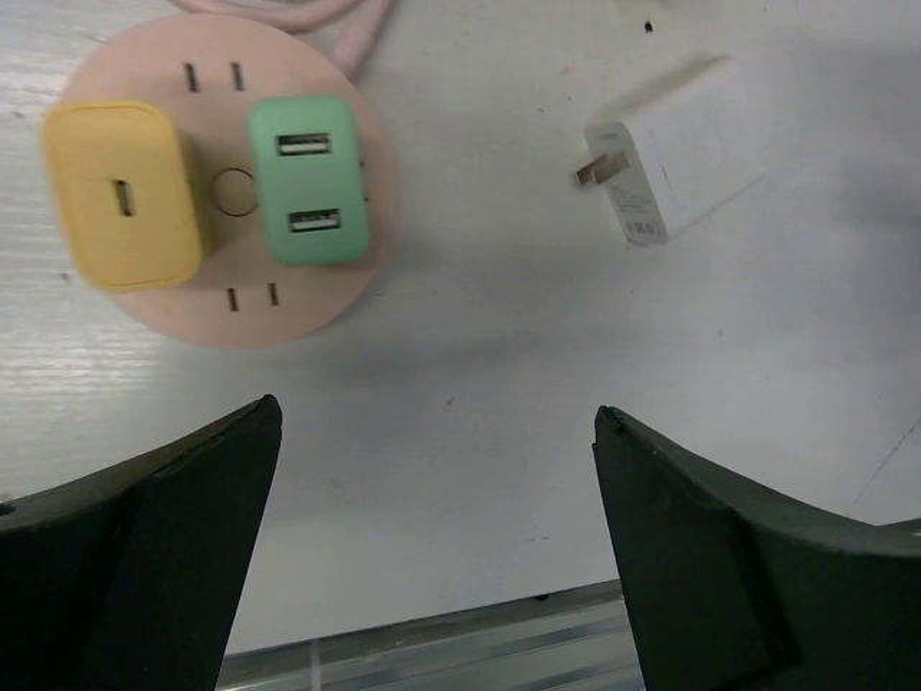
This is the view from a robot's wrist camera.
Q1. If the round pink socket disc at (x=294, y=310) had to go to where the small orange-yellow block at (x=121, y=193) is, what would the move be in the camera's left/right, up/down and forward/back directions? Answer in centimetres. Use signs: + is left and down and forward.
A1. [2, -2, -6]

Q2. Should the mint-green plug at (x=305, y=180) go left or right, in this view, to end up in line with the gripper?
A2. right

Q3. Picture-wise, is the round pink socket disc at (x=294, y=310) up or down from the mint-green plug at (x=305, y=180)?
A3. down

